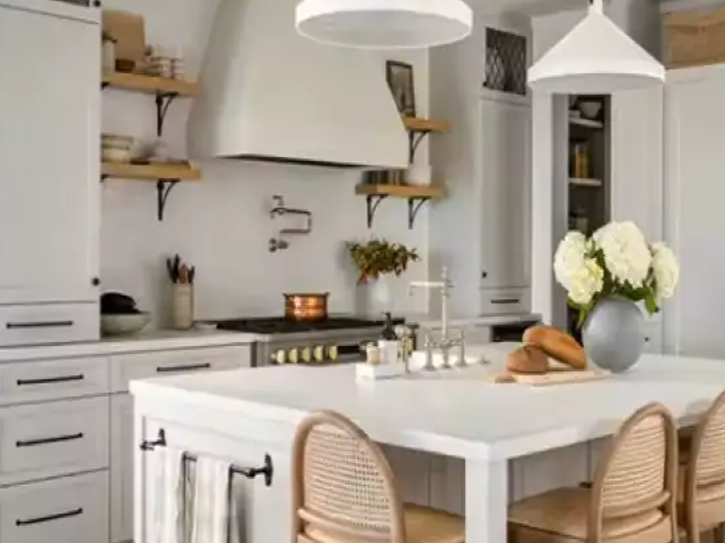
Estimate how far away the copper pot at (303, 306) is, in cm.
535.2
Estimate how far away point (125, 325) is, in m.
4.512
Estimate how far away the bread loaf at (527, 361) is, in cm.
317.6
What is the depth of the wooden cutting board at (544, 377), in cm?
314.5
